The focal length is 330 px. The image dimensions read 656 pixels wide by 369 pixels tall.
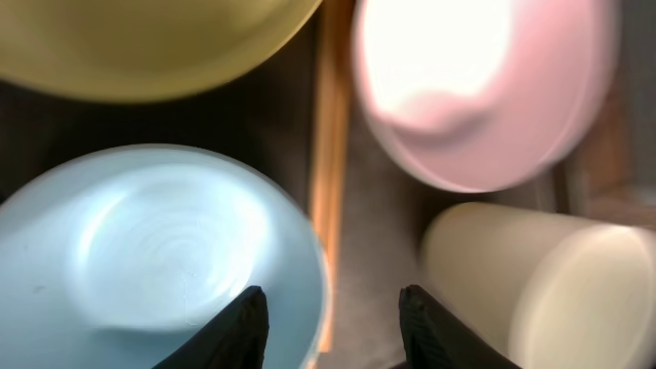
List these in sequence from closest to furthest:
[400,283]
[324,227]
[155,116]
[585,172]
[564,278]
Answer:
[564,278] < [155,116] < [324,227] < [400,283] < [585,172]

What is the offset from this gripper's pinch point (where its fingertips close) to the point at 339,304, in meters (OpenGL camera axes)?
(0.006, -0.036, -0.099)

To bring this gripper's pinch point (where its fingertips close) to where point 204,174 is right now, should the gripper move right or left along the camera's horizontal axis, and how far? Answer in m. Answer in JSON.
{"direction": "left", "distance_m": 0.057}

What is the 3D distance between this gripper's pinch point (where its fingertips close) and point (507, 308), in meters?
0.077

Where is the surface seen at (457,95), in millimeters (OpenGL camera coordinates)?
(72, 51, -188)

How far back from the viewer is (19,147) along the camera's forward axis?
137 mm

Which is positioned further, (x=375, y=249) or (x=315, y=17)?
(x=375, y=249)

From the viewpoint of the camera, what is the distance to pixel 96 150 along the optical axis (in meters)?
0.145

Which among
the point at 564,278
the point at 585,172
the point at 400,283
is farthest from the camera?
the point at 585,172

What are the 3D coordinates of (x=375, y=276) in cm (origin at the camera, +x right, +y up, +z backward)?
(2.7, -5.4, -19.7)

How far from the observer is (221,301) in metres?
0.171

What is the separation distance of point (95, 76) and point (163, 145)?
0.122ft

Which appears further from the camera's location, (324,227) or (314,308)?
(324,227)

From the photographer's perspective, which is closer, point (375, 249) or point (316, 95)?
point (316, 95)

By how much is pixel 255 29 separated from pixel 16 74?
0.092 meters

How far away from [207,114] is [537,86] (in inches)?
6.42

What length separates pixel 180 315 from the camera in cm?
16.7

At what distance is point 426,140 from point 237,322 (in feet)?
0.480

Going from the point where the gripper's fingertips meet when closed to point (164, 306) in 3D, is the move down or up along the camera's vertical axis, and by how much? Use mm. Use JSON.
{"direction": "down", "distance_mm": 27}

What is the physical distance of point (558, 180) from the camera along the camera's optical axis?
0.735 feet

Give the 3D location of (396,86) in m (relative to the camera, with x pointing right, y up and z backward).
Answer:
(0.035, 0.053, -0.177)

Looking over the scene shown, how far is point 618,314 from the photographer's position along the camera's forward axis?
13.2 centimetres

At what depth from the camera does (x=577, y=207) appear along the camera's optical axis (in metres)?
0.234

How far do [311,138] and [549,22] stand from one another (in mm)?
128

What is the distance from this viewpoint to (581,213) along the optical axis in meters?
0.236

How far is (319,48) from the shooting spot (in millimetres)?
164

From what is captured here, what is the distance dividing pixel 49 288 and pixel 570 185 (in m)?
0.299
